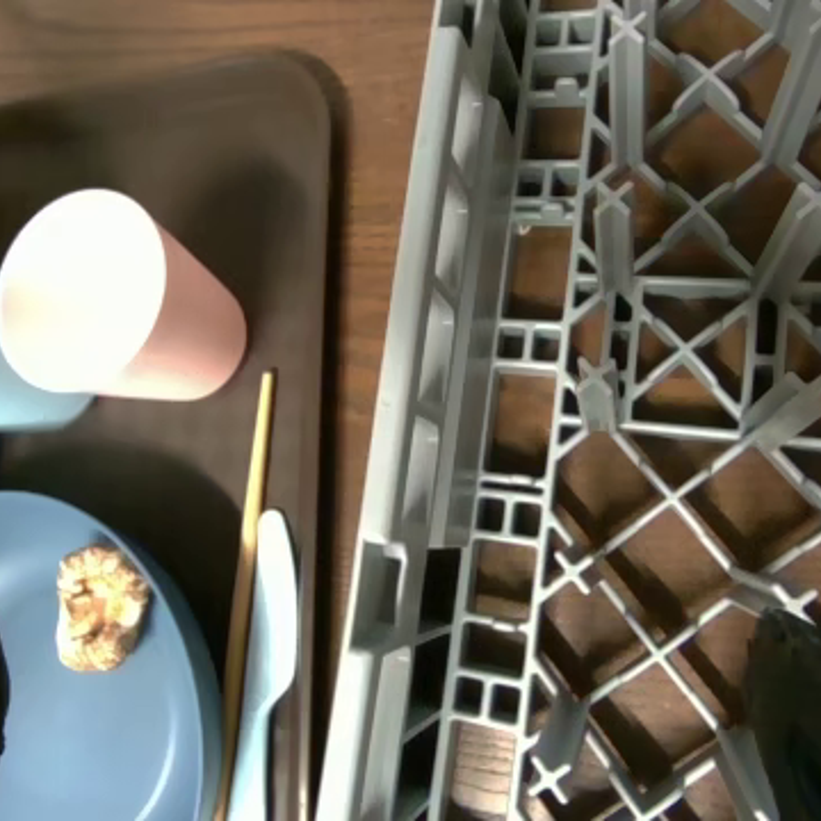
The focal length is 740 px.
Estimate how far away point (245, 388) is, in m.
0.34
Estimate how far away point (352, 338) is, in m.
0.33
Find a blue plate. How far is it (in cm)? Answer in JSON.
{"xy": [112, 733], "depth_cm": 32.8}
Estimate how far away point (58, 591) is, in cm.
34.6
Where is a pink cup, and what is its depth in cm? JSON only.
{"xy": [144, 327], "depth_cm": 26.1}
